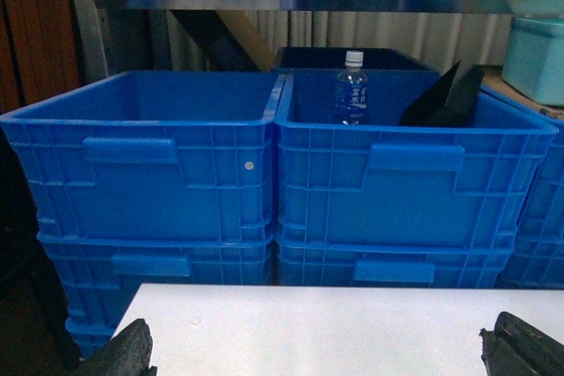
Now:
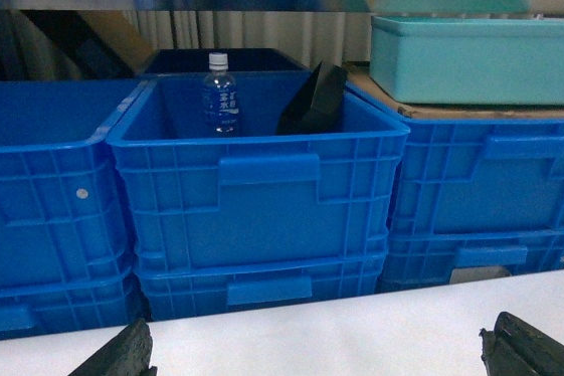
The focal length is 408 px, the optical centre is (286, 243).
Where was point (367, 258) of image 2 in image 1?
[492, 253]
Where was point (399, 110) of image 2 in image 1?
[542, 111]
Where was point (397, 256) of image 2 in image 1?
[520, 256]
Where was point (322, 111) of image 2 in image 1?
[455, 109]
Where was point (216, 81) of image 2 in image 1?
[350, 77]
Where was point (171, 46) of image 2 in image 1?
[286, 44]
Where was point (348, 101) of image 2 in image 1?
[482, 100]
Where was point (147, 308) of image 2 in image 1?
[276, 274]
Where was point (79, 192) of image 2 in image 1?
[247, 164]
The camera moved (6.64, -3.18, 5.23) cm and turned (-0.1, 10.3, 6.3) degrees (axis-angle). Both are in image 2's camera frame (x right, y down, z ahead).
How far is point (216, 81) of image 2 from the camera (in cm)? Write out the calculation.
Match in image 1: (350, 77)
Lens distortion: small
Corrected for the turn = (350, 77) rotated by (0.1, -10.3, -6.3) degrees = (258, 76)
Parallax in x = 258 - 216 = 42 px
Pixels from centre = 258 - 286 = -28 px
Depth = (focal length * move right - pixels from centre * move ahead) / parallax = (408 * 6.64 - (-28) * 5.23) / 42 = (2709.12 - (-146.44)) / 42 = 2855.56 / 42 = 68.0 cm
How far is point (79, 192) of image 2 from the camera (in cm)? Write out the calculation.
Match in image 1: (247, 164)
Lens distortion: small
Corrected for the turn = (247, 164) rotated by (0.1, -10.3, -6.3) degrees = (162, 169)
Parallax in x = 162 - 79 = 83 px
Pixels from centre = 162 - 286 = -124 px
Depth = (focal length * move right - pixels from centre * move ahead) / parallax = (408 * 6.64 - (-124) * 5.23) / 83 = (2709.12 - (-648.52)) / 83 = 3357.64 / 83 = 40.5 cm
